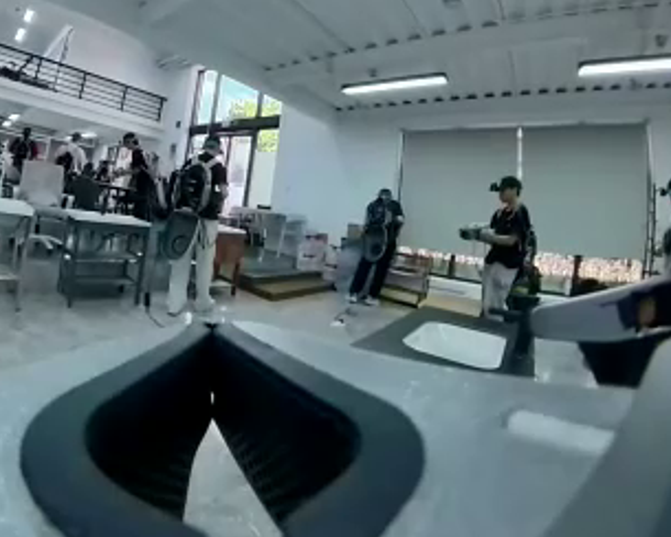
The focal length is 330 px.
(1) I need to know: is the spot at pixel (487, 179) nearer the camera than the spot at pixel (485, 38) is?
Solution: No.
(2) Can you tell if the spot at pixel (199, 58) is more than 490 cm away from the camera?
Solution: No.
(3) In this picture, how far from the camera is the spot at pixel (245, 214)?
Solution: The camera is 548 cm from the spot at pixel (245, 214).
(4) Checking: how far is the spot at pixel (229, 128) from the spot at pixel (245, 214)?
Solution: Approximately 151 cm.
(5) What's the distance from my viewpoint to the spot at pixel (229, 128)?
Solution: Somewhere near 491 cm.
